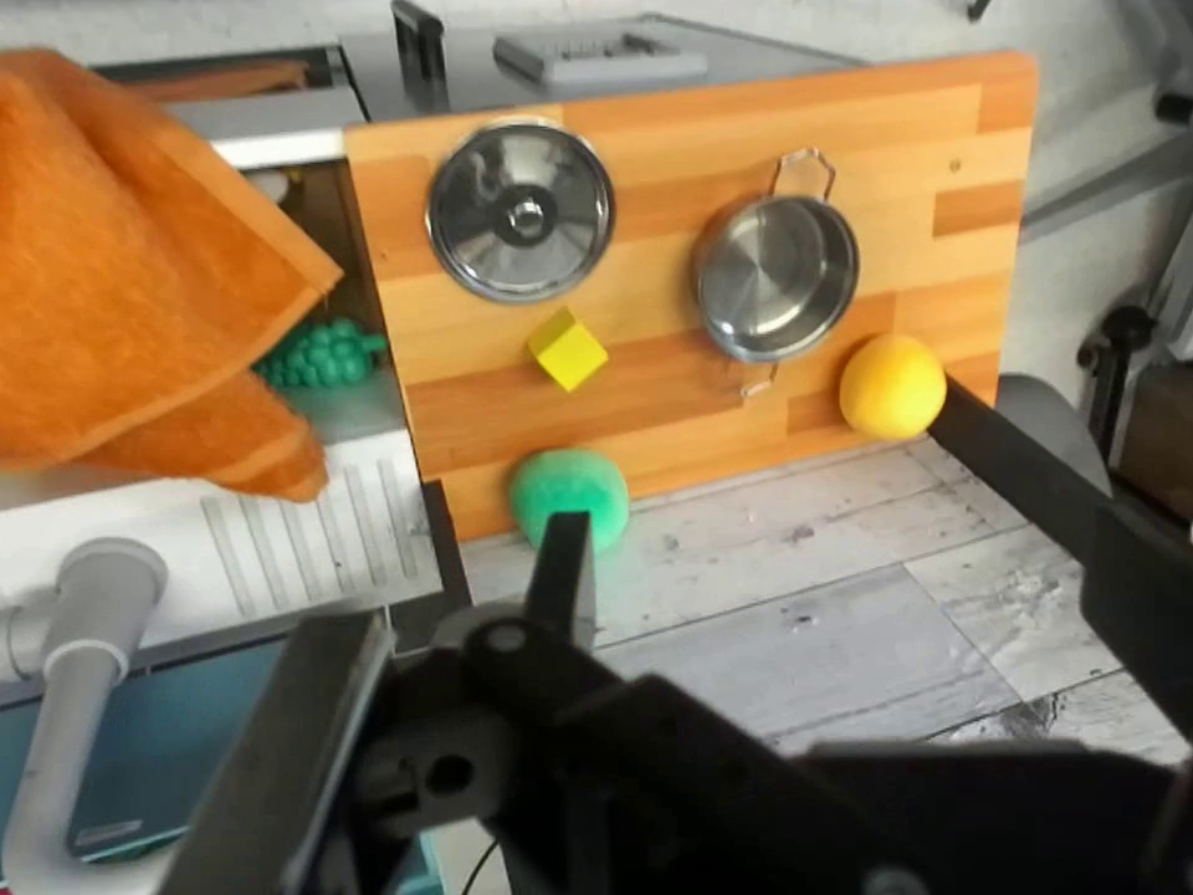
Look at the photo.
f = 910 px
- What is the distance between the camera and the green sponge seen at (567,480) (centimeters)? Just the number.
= 52.5
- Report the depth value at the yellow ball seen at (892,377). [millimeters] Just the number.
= 577
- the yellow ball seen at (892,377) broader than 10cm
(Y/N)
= N
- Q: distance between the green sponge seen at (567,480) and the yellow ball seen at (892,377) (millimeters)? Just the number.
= 215
